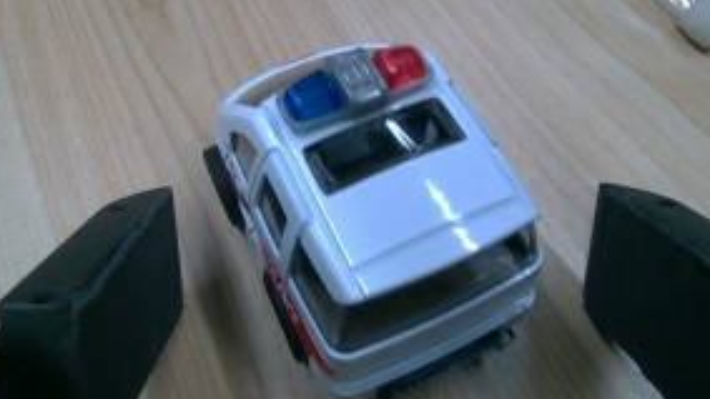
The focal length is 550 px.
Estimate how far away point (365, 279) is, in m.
0.071
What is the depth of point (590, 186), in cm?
11.6
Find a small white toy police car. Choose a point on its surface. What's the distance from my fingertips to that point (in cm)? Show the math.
Where the fingertips would meet: at (381, 209), depth: about 11.2 cm
Small white toy police car: at (377, 202), depth: about 7.7 cm
Forward = object depth - fingertip depth = 7.7 - 11.2 = -3.5 cm
Right of the fingertips: about -0.3 cm
Down from the fingertips: about -0.3 cm
Straight-line distance = sqrt(forward^2 + right^2 + down^2) = sqrt((-3.5)^2 + (-0.3)^2 + (-0.3)^2) = 3.5 cm
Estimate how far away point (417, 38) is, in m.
0.135
